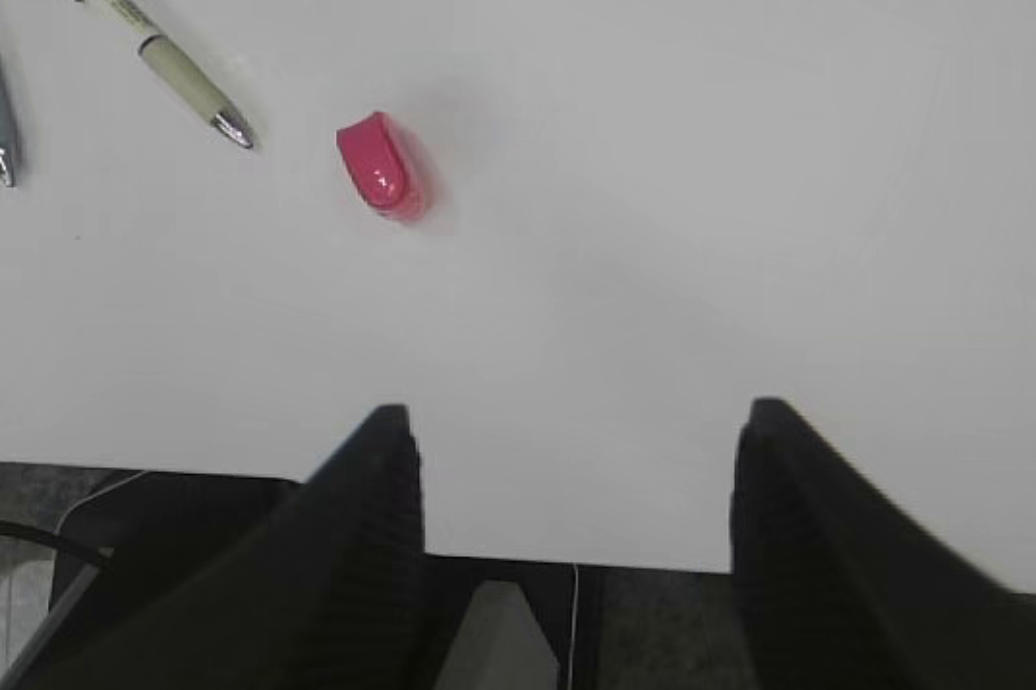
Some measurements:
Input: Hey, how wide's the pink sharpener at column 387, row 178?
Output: about 2.1 centimetres
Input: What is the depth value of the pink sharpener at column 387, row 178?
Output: about 32.8 centimetres
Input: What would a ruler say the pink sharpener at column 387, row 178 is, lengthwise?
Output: about 4.0 centimetres
